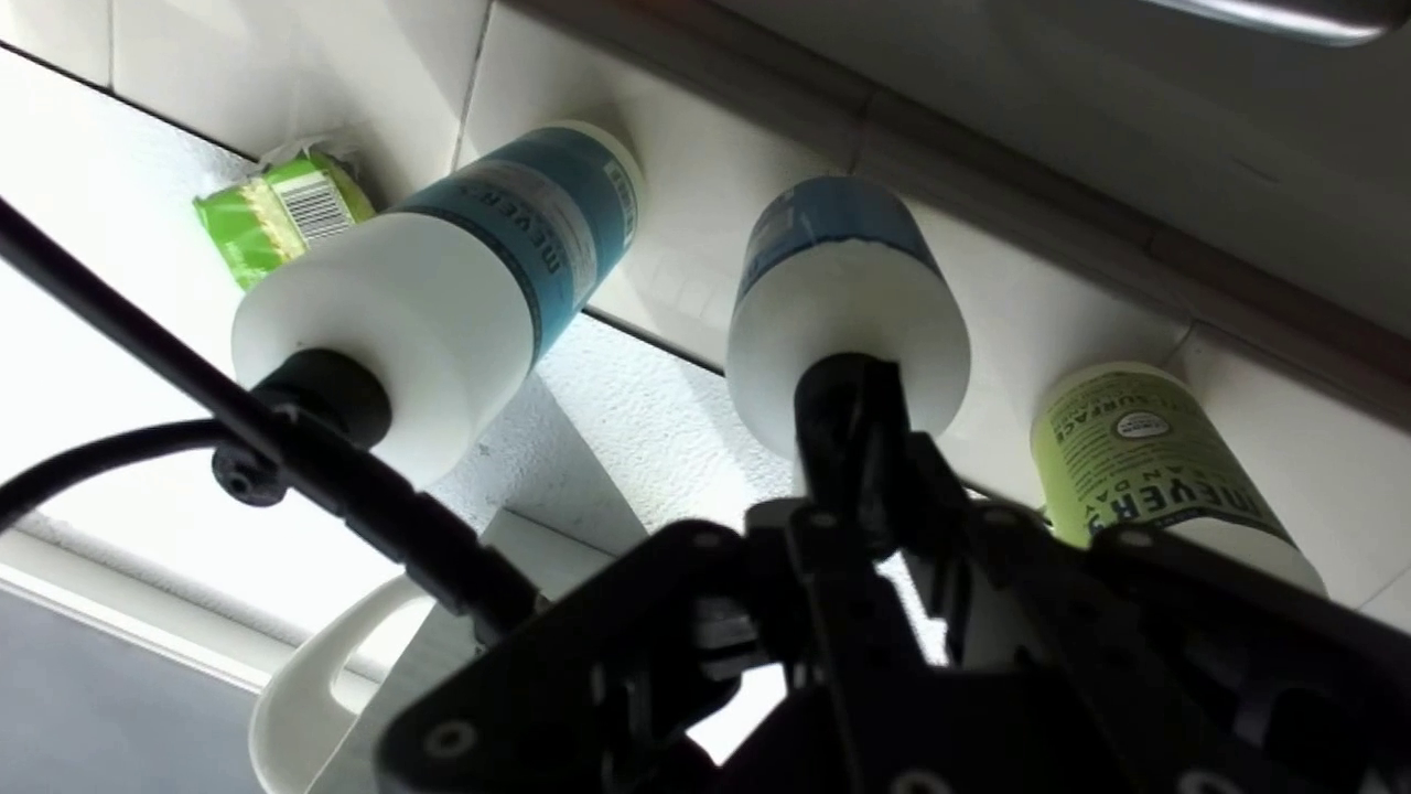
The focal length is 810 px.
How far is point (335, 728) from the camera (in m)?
0.347
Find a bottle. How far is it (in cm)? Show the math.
Position in the image: (443, 290)
Opposite edges: (374, 218), (544, 352)
Size in the image = √((544 − 374)² + (352 − 218)²) = 216 px
True size ≈ 5.5 cm
Distance from the camera = focal length × true size ÷ size in the image = 810 × 5.5 ÷ 216 = 20.6 cm
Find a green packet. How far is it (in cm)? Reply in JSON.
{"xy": [301, 202], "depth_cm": 33.8}
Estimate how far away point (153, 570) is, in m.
0.511
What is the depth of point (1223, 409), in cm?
34.1
